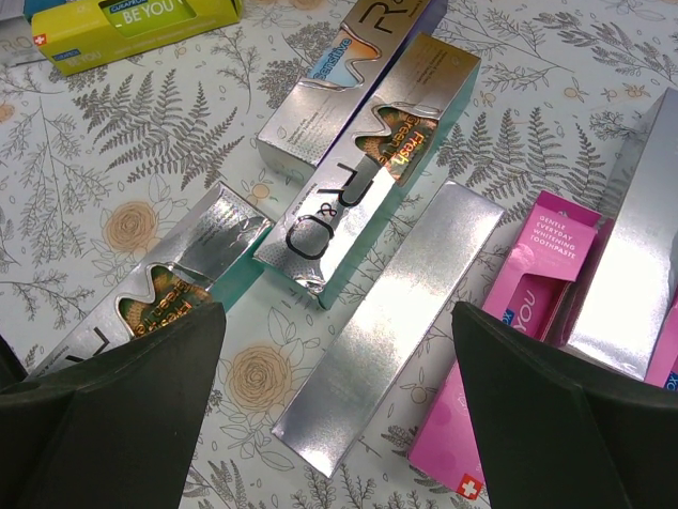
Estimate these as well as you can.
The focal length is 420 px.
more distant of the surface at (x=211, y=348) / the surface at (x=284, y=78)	The surface at (x=284, y=78).
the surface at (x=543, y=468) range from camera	8.1 centimeters.
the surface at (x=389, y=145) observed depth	25.4 centimeters.
